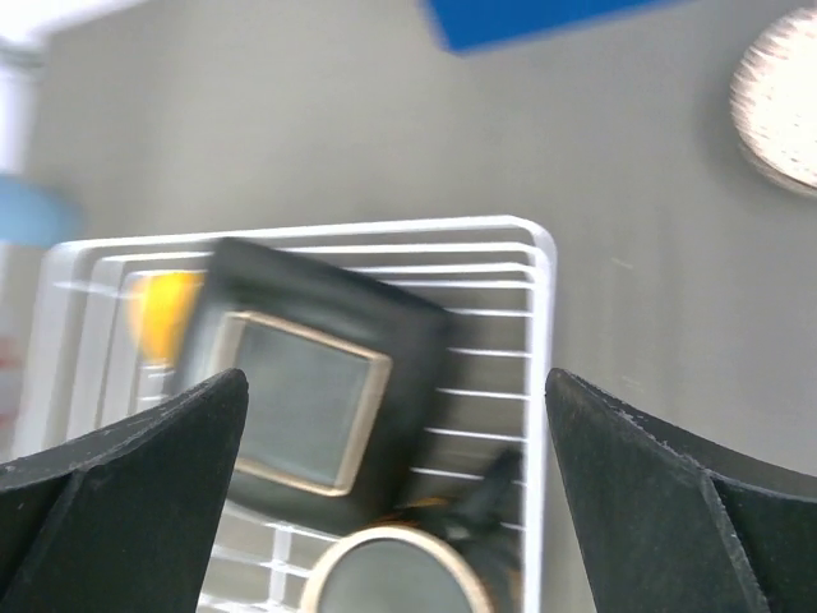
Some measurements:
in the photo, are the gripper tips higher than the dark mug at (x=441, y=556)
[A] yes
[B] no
A
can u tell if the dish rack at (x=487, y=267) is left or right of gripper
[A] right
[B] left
A
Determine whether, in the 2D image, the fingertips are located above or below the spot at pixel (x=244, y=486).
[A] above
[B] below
A
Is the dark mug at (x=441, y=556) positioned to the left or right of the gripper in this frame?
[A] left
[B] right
B
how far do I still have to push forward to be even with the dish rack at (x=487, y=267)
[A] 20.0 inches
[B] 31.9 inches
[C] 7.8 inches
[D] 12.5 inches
C
